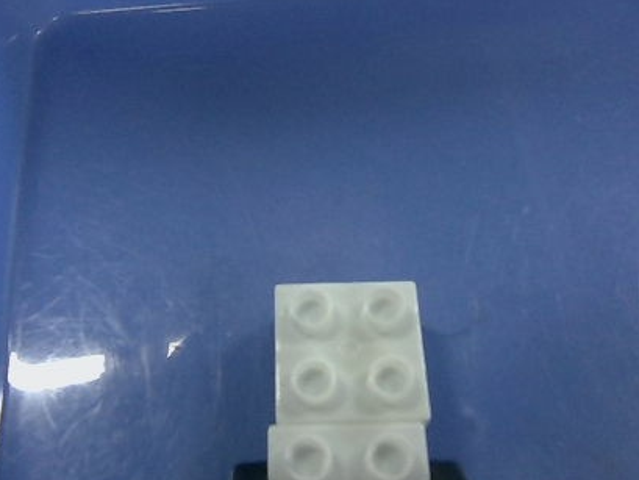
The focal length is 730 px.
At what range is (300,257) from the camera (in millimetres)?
191

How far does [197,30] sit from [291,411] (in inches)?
5.32

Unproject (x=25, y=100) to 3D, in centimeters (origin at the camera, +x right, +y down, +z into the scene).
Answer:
(-8.9, -4.2, 21.7)

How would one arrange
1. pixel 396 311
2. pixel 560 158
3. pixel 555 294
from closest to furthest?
pixel 396 311 < pixel 555 294 < pixel 560 158

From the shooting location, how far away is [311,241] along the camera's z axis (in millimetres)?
193

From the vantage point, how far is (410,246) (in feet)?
0.63

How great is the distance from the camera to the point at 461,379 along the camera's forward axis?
17.4 cm

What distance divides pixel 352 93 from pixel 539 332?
89 millimetres

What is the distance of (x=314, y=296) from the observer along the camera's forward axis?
16.1 centimetres

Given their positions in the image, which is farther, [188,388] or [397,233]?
[397,233]

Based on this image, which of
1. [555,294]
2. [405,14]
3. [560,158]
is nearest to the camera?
[555,294]

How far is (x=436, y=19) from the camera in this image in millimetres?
235

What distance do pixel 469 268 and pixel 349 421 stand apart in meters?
0.06

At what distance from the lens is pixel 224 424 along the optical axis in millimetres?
168

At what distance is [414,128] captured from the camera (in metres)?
0.21

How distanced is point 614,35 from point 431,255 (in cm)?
10.1

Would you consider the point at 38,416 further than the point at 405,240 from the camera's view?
No

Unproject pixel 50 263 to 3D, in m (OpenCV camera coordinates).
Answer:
(-0.071, 0.006, 0.189)

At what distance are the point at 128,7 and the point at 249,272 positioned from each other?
0.346 feet

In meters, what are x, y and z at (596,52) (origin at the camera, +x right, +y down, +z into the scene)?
(0.085, -0.058, 0.228)

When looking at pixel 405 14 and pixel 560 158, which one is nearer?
pixel 560 158

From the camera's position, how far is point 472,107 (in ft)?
0.71

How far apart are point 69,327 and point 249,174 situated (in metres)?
0.06
